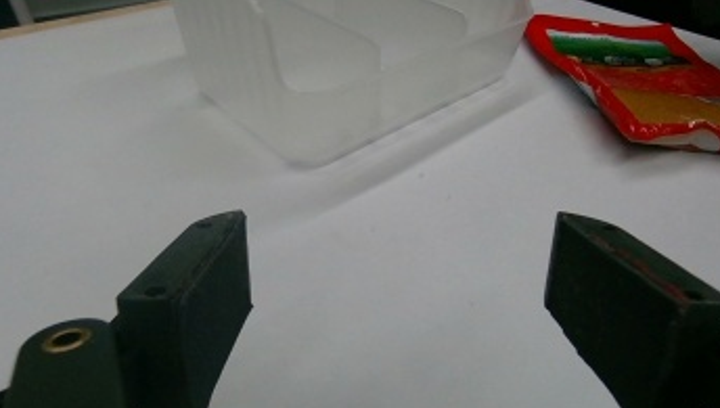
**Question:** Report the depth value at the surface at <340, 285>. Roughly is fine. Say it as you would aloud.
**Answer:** Eight inches.

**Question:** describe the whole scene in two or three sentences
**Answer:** A white tabletop is seen from a gripper's camera, with the two dark green-black fingers spread apart in the foreground. A translucent plastic container with cut-down sides sits at the top of the view, partly cropped. To its right is a glossy red packet with green and yellowish-brown areas, cut off by the edge of the frame.

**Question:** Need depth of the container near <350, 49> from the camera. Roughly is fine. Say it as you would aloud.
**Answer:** Ten inches.

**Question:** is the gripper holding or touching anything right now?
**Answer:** No, the fingers are open with nothing between them.

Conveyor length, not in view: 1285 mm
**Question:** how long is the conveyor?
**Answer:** The conveyor is 1285 mm long.

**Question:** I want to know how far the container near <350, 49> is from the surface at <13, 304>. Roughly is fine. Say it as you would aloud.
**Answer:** Eight inches.

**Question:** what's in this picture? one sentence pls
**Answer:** Two dark gripper fingers are open over a white surface, with a translucent plastic container and a shiny red packet beyond them.

